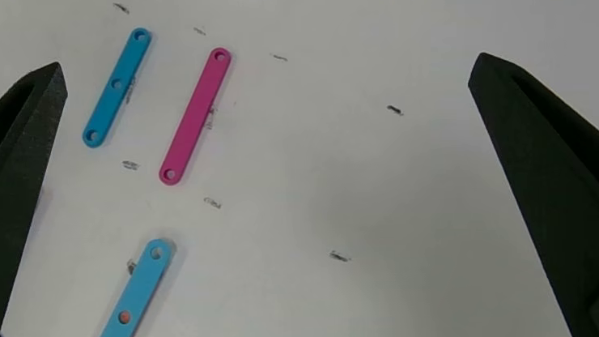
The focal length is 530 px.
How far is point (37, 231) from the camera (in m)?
0.426
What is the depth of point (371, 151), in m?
0.420
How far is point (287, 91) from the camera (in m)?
0.451
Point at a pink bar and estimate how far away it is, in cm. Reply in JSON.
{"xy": [185, 139], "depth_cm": 43.7}
